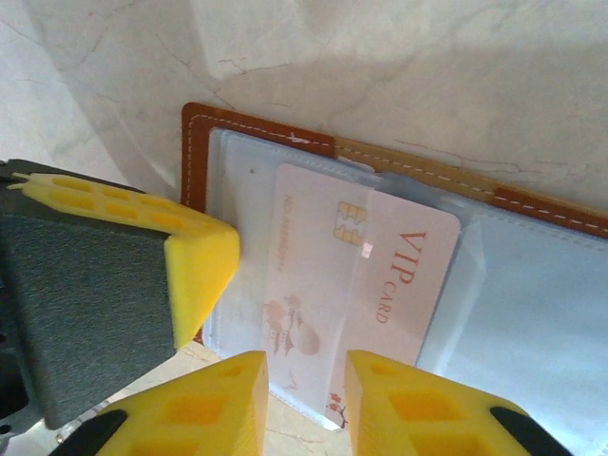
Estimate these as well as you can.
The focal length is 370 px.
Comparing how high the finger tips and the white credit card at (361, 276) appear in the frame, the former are lower.
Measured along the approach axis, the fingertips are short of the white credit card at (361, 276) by 1 inch.
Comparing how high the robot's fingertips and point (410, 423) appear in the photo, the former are higher.
